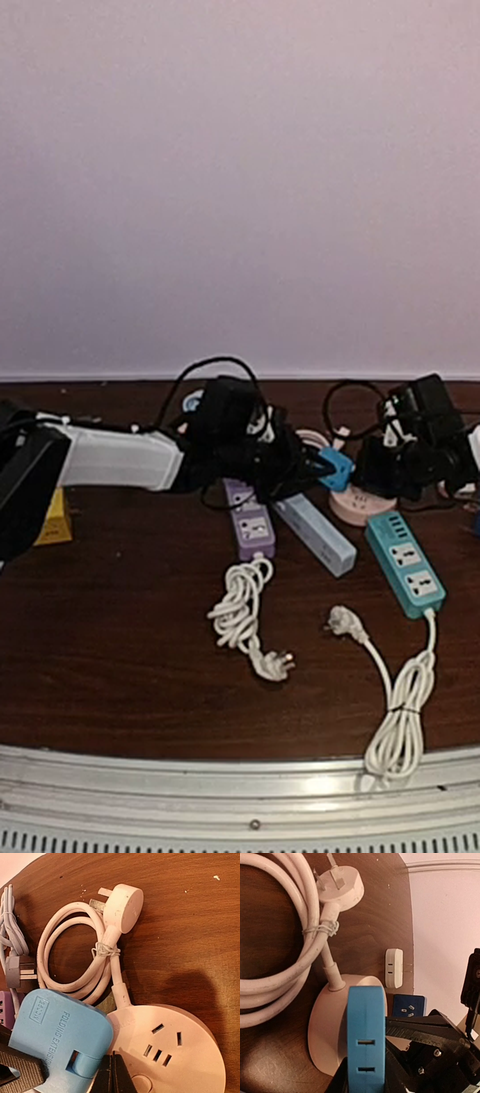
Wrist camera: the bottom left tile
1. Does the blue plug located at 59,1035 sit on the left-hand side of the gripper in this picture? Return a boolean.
True
